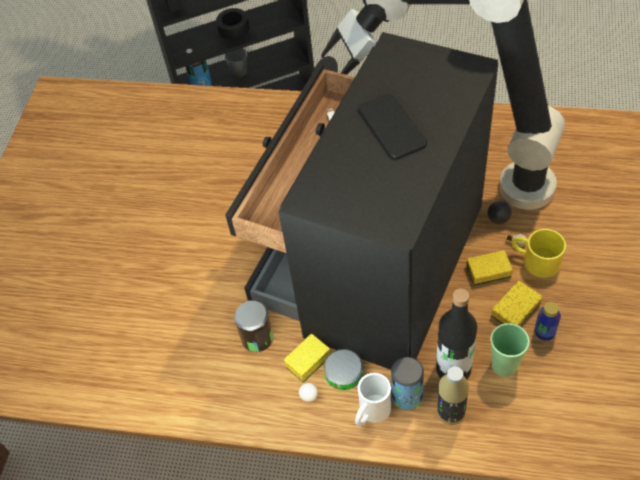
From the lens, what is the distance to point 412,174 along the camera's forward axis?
5.240 feet

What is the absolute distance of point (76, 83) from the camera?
8.173 feet

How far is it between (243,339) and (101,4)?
99.50 inches

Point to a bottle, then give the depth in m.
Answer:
(452, 397), 1.707 m

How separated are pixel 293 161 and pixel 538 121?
545 mm

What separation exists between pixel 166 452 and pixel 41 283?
2.676 ft

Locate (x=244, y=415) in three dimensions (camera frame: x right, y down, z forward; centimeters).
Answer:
(-16.1, 37.4, 186.0)

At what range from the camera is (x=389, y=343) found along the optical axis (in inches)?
70.76

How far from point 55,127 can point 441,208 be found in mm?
1243

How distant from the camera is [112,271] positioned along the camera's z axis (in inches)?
82.79

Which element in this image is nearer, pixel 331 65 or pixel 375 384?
pixel 375 384

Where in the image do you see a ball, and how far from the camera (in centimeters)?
[308, 392], 183.7 centimeters

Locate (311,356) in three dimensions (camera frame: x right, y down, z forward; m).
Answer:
(-0.018, 0.252, 1.884)

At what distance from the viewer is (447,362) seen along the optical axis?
1792mm

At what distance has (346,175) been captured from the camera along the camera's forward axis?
1608 mm

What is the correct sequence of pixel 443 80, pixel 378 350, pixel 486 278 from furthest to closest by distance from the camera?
1. pixel 486 278
2. pixel 378 350
3. pixel 443 80

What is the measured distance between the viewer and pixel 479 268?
1991mm

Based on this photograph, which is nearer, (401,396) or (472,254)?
(401,396)

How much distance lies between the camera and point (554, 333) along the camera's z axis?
1.888 meters
